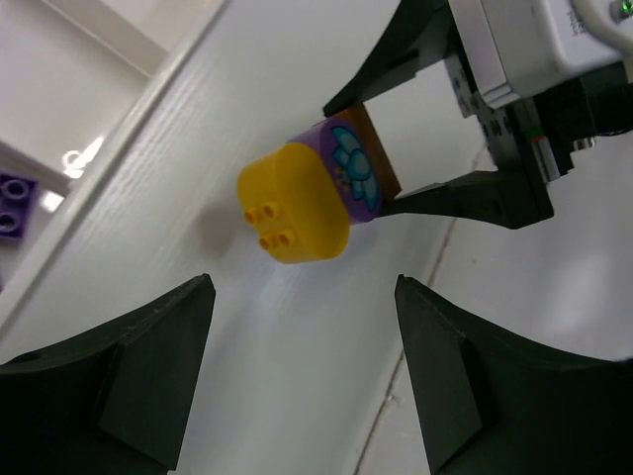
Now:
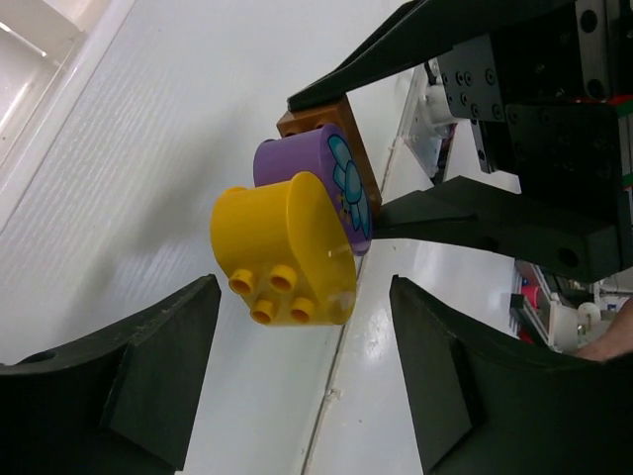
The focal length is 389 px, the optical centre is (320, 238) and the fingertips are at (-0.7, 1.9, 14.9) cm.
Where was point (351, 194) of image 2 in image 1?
[355, 173]
